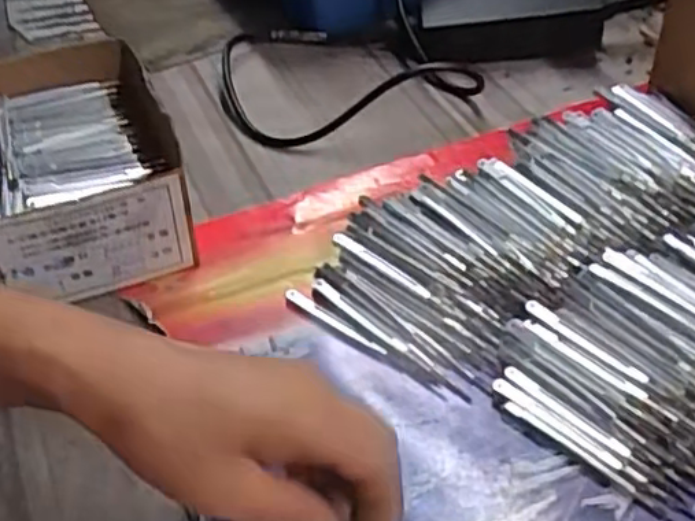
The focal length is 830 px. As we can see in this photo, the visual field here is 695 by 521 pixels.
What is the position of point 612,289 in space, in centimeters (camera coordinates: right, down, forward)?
(13.5, 1.5, 43.1)

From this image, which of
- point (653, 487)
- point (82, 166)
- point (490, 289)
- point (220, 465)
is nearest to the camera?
point (220, 465)

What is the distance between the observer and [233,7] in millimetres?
686

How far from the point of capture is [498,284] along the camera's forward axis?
440mm

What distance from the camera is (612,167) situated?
0.48m

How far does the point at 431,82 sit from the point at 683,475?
12.12 inches

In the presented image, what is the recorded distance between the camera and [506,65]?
1.993ft

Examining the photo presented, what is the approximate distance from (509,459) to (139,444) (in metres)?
0.18

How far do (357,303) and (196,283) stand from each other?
3.71 inches

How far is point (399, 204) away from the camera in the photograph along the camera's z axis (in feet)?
1.58

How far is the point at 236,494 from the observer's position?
1.008ft

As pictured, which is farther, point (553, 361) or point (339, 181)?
point (339, 181)

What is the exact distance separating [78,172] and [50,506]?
20.0 cm

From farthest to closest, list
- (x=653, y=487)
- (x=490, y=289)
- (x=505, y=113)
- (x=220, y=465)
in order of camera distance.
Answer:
(x=505, y=113)
(x=490, y=289)
(x=653, y=487)
(x=220, y=465)

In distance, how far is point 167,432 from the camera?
11.72 inches

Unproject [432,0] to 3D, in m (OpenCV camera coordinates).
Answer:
(0.063, -0.194, 0.624)

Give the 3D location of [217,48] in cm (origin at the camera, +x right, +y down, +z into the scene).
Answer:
(-9.7, -15.8, 61.6)

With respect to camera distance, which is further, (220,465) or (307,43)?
(307,43)

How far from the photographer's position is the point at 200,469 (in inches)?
11.82

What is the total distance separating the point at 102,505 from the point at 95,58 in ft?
0.95

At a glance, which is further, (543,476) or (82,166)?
(82,166)

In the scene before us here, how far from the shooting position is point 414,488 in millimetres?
378

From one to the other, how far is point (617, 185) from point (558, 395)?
0.465ft
